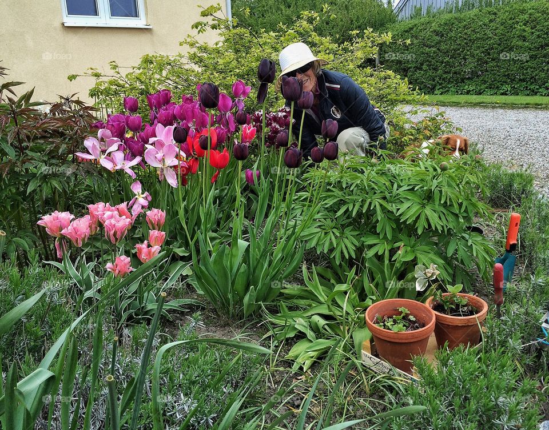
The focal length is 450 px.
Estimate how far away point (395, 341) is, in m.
1.86
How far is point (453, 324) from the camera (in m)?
1.96
